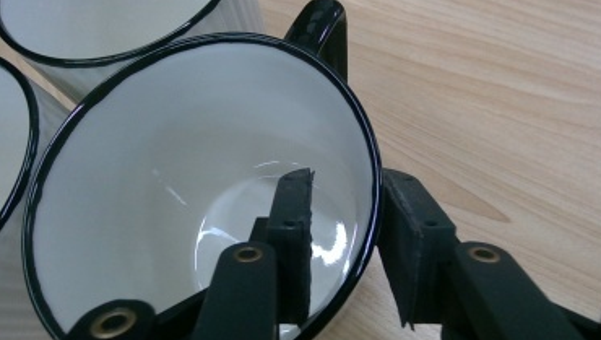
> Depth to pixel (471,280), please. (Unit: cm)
6.0
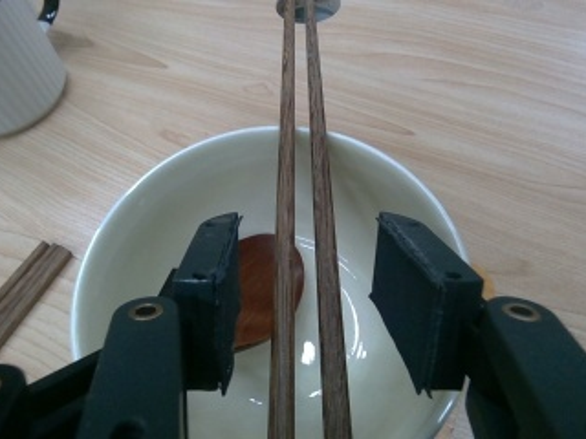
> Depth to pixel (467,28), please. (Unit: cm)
28.1
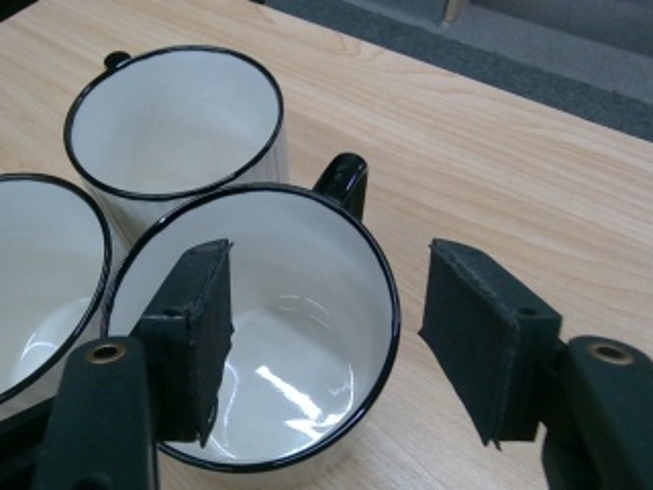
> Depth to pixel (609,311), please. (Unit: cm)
23.1
